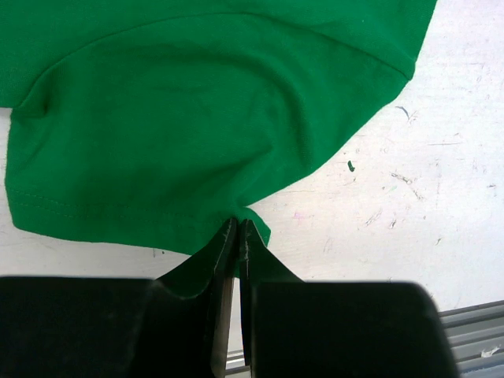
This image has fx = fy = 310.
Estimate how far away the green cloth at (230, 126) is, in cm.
15.8
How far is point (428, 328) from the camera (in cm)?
3.2
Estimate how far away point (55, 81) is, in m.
0.132
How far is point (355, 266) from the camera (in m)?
0.235
